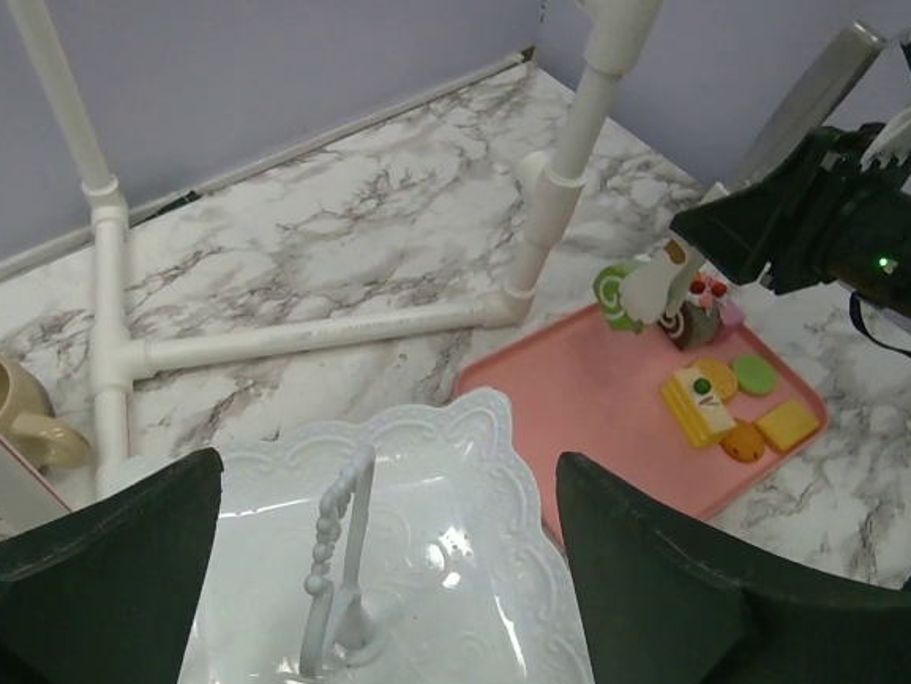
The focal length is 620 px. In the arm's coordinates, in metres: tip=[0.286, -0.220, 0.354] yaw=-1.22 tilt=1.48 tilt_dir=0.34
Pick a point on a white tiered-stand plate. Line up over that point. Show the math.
White tiered-stand plate: pixel (482, 672)
Going straight down, the gripper lands at: (376, 571)
Gap right in the picture: about 0.035 m
Gap up in the picture: about -0.032 m
Picture right, in the arm's axes = (cos(yaw), sin(yaw)) = (cos(-1.22), sin(-1.22)) = (0.344, -0.939)
Picture up, in the arm's axes = (-sin(yaw), cos(yaw)) = (0.939, 0.344)
Move = gap right * picture right + gap up * picture up = 0.035 * (0.344, -0.939) + (-0.032) * (0.939, 0.344) = (-0.018, -0.044) m
Goal = tip + move = (0.286, -0.220) + (-0.018, -0.044) = (0.268, -0.264) m
Length of the move = sqrt((-0.018)^2 + (-0.044)^2) = 0.048 m
Already lined up (within 0.02 m)? 0.048 >= 0.02, so no
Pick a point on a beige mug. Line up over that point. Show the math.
Beige mug: pixel (8, 395)
Going straight down, the gripper lands at: (376, 571)
Gap right in the picture: about -0.253 m
Gap up in the picture: about 0.165 m
Picture right, in the arm's axes = (cos(yaw), sin(yaw)) = (cos(-1.22), sin(-1.22)) = (0.344, -0.939)
Picture up, in the arm's axes = (-sin(yaw), cos(yaw)) = (0.939, 0.344)
Move = gap right * picture right + gap up * picture up = -0.253 * (0.344, -0.939) + 0.165 * (0.939, 0.344) = (0.068, 0.294) m
Goal = tip + move = (0.286, -0.220) + (0.068, 0.294) = (0.354, 0.074) m
Length of the move = sqrt(0.068^2 + 0.294^2) = 0.302 m
Already lined up (within 0.02 m)? 0.302 >= 0.02, so no
